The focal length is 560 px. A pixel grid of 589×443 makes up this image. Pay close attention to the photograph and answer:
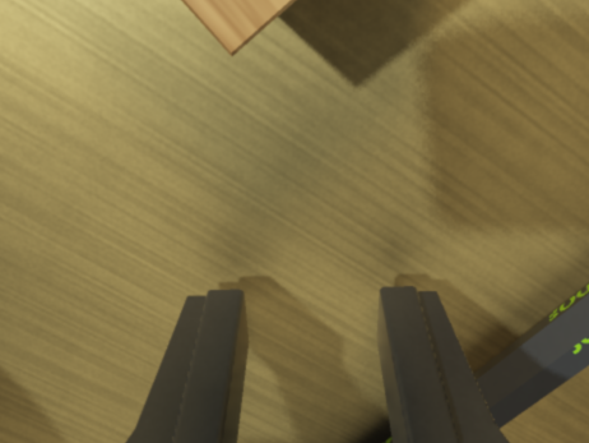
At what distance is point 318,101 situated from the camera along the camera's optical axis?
8.7 centimetres

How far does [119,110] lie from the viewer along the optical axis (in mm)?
89

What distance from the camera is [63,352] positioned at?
116 mm

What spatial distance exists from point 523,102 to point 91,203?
0.242 ft

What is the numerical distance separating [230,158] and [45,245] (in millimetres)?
39

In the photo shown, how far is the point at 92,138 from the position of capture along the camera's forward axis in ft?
0.302

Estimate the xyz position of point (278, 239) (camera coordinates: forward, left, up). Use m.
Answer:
(0.100, 0.003, -0.003)

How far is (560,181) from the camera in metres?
0.093

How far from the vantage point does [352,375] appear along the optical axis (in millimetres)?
116

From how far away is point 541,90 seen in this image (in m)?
0.085

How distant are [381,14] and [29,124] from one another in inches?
2.30

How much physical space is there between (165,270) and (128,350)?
0.86 inches

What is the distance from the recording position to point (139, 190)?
0.096 meters

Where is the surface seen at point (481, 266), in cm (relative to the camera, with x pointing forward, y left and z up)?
(10.2, -3.4, -0.8)
